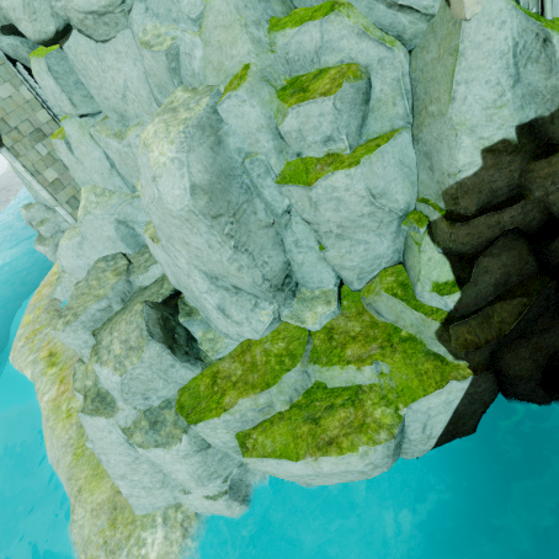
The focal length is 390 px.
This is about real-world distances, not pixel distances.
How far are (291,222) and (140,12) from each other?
5.66m

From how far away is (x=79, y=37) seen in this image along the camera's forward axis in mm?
9579

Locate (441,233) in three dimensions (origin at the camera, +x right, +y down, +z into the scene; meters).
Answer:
(2.94, -0.85, 7.18)

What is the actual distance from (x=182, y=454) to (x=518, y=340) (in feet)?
24.4

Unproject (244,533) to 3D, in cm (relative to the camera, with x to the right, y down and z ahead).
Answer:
(-92, 658, 1047)

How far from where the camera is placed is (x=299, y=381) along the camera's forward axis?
8.83 m

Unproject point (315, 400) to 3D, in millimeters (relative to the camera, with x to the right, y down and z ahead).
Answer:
(786, 2621, 8705)

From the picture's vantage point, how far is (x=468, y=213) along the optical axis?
266 inches

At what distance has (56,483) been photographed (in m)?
14.4

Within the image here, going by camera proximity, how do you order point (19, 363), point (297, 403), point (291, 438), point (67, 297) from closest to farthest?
point (291, 438), point (297, 403), point (19, 363), point (67, 297)

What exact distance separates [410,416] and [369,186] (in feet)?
15.0

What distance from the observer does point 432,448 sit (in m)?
9.06

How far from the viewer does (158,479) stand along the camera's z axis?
34.1 ft

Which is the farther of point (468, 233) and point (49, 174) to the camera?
point (49, 174)

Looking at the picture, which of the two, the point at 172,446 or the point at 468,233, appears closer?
the point at 468,233

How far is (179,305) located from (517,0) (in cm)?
914

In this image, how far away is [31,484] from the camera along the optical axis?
15.5 metres

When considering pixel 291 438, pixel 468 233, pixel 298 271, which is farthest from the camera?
pixel 298 271

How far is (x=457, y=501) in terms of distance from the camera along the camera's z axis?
8.95 metres

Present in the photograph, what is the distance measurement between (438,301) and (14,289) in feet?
129

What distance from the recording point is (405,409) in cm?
771

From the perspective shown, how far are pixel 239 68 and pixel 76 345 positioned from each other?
879 centimetres
